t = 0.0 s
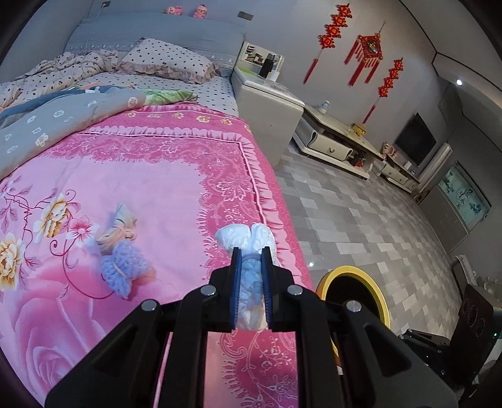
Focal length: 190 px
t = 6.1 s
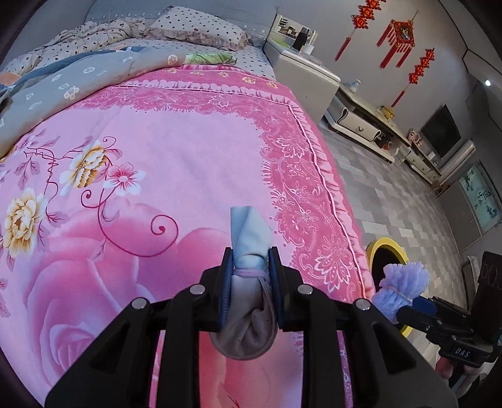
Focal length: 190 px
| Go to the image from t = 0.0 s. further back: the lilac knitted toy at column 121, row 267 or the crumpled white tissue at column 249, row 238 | The lilac knitted toy |
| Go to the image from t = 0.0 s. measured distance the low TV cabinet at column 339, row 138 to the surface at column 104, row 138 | 2258 millimeters |
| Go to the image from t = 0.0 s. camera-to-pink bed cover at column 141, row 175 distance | 349 millimeters |
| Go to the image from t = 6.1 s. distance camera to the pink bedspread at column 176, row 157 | 278 millimeters |
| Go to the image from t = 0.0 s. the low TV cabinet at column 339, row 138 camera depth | 2024 millimeters |
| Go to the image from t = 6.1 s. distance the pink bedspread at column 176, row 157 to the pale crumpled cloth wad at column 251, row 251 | 229 millimeters |
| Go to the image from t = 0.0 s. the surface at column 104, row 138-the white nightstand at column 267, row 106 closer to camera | The surface at column 104, row 138 |
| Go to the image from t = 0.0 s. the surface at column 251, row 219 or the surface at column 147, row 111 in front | The surface at column 251, row 219 |
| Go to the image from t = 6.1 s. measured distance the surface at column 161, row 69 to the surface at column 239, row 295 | 677 millimeters |
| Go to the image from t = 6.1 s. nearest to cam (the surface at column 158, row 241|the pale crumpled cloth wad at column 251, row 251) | The pale crumpled cloth wad at column 251, row 251 |
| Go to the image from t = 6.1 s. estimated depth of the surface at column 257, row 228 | 117 millimeters |
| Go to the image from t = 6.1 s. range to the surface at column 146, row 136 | 283 millimeters |
